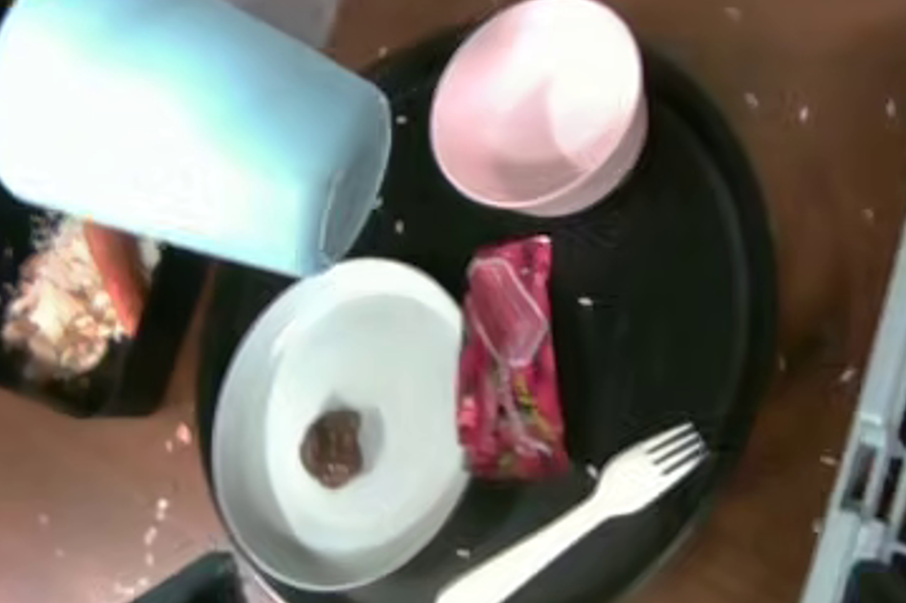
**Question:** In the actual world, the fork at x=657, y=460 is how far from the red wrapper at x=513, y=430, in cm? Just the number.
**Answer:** 7.2

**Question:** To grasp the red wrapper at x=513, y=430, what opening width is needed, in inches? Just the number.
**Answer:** 1.9

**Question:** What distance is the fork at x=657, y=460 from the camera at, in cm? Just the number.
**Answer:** 38.6

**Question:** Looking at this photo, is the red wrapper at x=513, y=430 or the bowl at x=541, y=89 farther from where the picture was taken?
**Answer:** bowl

